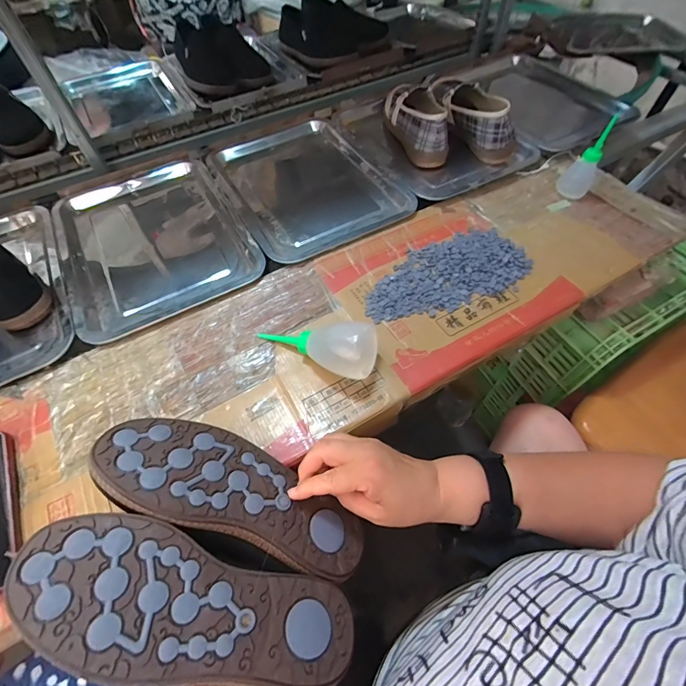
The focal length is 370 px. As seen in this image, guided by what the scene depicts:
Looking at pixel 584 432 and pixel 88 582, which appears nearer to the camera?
pixel 88 582

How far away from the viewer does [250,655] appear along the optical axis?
0.272 metres

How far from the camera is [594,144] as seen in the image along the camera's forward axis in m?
0.602

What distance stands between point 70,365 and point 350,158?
0.582 meters

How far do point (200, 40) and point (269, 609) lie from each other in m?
1.162

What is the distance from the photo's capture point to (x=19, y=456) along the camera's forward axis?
16.04 inches

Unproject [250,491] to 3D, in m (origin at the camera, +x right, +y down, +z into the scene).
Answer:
(-0.086, 0.138, 0.344)

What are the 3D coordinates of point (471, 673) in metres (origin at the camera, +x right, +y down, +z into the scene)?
(0.084, 0.216, 0.242)

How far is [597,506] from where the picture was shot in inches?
12.88

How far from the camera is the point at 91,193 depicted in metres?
0.665

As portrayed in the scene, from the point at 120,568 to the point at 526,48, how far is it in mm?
1417

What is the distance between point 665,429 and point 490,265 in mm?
420

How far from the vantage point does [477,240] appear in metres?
0.563

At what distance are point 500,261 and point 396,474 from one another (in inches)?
14.41

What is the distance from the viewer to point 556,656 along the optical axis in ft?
0.747

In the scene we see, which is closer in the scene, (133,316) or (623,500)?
(623,500)

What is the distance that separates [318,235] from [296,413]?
1.028 ft

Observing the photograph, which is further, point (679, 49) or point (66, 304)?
point (679, 49)

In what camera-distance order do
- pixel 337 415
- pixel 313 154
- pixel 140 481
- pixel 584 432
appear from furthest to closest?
pixel 313 154 → pixel 584 432 → pixel 337 415 → pixel 140 481

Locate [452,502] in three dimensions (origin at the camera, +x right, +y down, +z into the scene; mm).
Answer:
(98, 143, 332)

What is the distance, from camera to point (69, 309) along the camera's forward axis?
508 millimetres

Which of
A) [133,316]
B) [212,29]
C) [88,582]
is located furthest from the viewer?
[212,29]

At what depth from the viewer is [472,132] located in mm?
685
